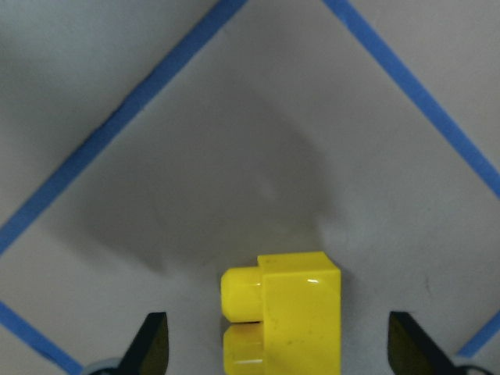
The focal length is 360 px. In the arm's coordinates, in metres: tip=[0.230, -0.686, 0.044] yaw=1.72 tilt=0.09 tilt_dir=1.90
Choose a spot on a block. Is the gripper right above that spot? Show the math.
Block: at (285, 312)
Spot straight below the gripper: (275, 305)
Offset right in the image ≈ 0.005 m
Offset up in the image ≈ -0.003 m
Image right, in the arm's axes = (cos(yaw), sin(yaw)) = (cos(1.72), sin(1.72)) = (-0.149, 0.989)
Image up, in the arm's axes = (-sin(yaw), cos(yaw)) = (-0.989, -0.149)
Move = offset right × image right + offset up × image up = 0.005 × (-0.149, 0.989) + (-0.003) × (-0.989, -0.149) = (0.002, 0.005) m
Goal = tip + move = (0.230, -0.686) + (0.002, 0.005) = (0.232, -0.681) m
Distance to move = √(0.002² + 0.005²) = 0.005 m
Lined up (within 0.02 m)? 0.005 < 0.02, so yes
